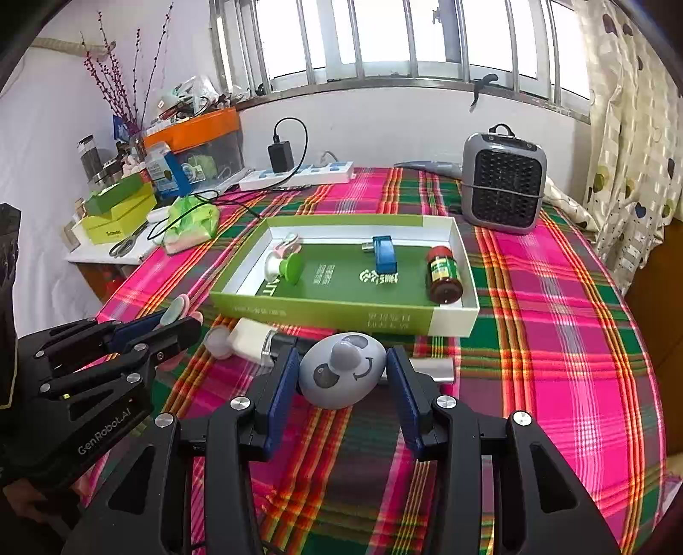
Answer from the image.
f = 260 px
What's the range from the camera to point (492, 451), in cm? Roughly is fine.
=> approximately 6 centimetres
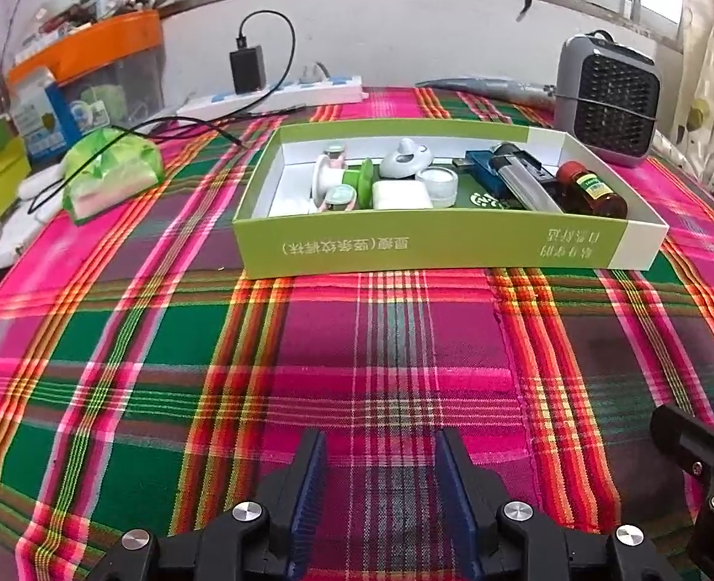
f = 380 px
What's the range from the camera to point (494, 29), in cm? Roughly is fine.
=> approximately 55 centimetres
